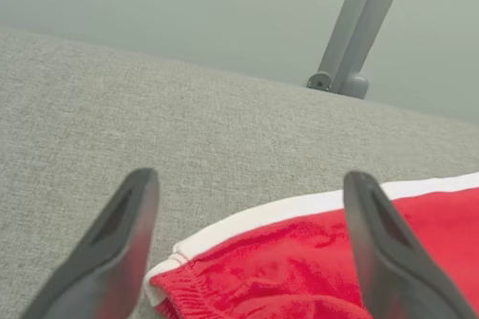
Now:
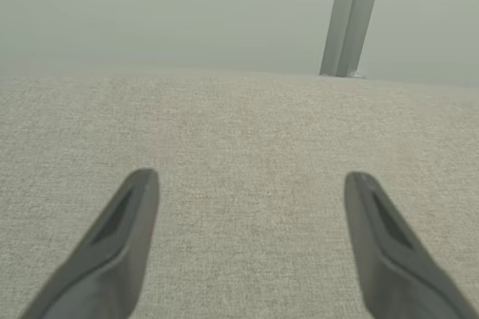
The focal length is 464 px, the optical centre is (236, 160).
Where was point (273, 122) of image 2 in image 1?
[248, 170]
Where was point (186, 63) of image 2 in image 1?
[168, 36]
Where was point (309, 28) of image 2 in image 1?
[314, 19]
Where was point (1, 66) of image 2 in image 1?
out of view
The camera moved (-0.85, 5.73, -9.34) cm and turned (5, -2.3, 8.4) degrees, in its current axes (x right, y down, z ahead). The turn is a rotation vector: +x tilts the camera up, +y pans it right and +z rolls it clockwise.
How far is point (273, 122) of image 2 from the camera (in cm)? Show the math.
Match in image 1: (248, 170)
Lens distortion: small
Without the rotation = (248, 170) rotated by (-5, 2.3, -8.4) degrees = (271, 207)
Shift in y = 207 - 122 = 85 px
Pixels from centre = 207 - 160 = 47 px
Depth = (focal length * move down - pixels from centre * move ahead) / shift = (464 * 5.73 - 47 * (-9.34)) / 85 = (2658.72 - (-438.98)) / 85 = 3097.7 / 85 = 36.4 cm
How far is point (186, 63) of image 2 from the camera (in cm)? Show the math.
Match in image 1: (168, 36)
Lens distortion: small
Without the rotation = (168, 36) rotated by (-5, 2.3, -8.4) degrees = (174, 88)
Shift in y = 88 - 63 = 25 px
Pixels from centre = 88 - 160 = -72 px
Depth = (focal length * move down - pixels from centre * move ahead) / shift = (464 * 5.73 - (-72) * (-9.34)) / 25 = (2658.72 - 672.48) / 25 = 1986.24 / 25 = 79.4 cm
